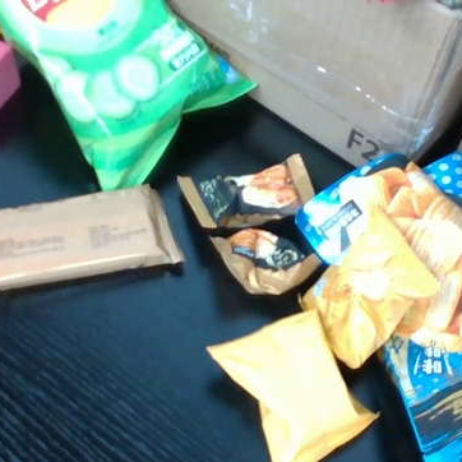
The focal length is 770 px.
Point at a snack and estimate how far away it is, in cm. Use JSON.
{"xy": [271, 194], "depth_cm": 51.2}
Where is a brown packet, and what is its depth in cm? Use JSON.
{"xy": [81, 236], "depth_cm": 48.4}
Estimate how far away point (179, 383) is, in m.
0.46
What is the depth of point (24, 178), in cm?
51.4
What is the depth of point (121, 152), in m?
0.50
